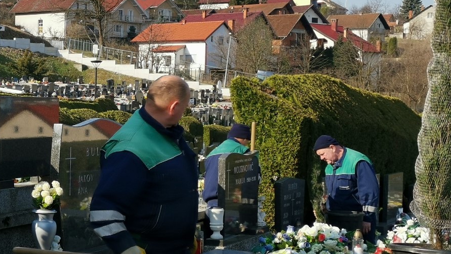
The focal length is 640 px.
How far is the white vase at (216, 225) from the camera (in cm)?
709.4
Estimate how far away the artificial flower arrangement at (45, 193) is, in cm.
564.8
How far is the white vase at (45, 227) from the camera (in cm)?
561.7
